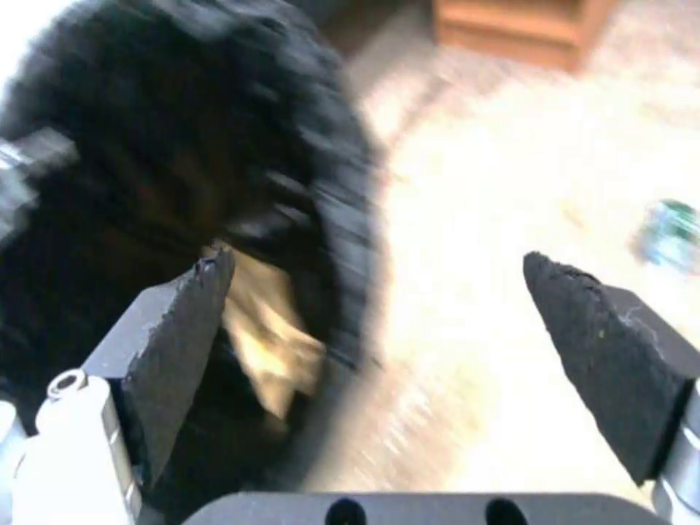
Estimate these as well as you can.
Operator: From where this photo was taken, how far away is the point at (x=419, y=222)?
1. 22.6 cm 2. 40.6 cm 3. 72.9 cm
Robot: 3.
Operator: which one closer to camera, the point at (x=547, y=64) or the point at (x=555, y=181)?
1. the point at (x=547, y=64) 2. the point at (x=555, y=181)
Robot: 2.
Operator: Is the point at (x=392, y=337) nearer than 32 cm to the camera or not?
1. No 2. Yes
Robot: 1.
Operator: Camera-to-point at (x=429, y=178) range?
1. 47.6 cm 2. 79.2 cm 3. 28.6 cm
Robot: 2.
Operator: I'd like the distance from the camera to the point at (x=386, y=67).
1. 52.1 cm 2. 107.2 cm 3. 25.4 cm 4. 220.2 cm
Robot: 2.
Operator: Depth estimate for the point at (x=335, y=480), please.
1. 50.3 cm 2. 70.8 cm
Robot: 1.
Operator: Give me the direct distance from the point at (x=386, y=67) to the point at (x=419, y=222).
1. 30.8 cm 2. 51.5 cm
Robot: 2.
